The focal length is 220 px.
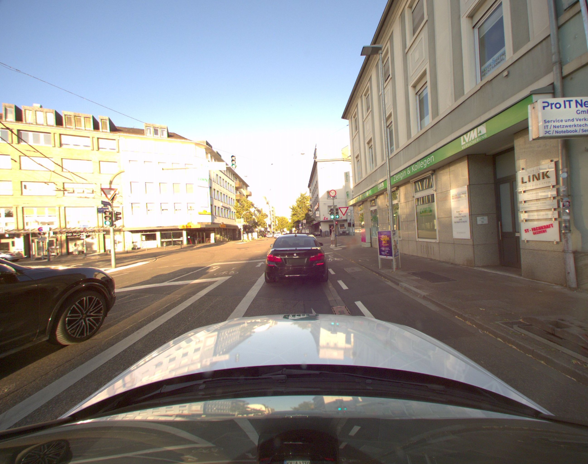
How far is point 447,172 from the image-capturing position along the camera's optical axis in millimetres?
7260

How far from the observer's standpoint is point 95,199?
29951 millimetres

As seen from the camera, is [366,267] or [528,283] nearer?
[528,283]

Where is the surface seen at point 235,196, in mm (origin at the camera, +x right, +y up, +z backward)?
(-15253, 8379, -53890)

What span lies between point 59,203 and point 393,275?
4053 centimetres

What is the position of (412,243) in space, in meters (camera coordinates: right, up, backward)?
(5.05, -0.57, -9.74)

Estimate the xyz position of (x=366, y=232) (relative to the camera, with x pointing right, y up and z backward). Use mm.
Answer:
(4717, -97, -15116)

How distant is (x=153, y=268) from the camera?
11.1 meters

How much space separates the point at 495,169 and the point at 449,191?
120 cm

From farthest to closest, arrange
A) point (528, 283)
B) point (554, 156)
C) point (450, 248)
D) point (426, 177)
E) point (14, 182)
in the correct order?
point (14, 182)
point (426, 177)
point (450, 248)
point (528, 283)
point (554, 156)

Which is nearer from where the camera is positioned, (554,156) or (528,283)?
(554,156)

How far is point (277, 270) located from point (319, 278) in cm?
127

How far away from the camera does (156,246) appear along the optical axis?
3274 cm

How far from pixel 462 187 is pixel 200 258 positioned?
45.3 feet

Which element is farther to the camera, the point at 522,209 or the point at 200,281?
the point at 200,281

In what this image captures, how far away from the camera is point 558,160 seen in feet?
13.5

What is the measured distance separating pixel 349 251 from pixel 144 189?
107 ft

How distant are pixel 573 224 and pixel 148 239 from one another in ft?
141

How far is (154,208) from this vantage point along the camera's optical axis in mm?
32728

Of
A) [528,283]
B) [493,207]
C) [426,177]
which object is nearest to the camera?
[528,283]

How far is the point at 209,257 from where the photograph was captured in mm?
14659

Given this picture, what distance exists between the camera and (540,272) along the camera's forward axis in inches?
183

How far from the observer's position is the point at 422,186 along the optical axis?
30.9ft
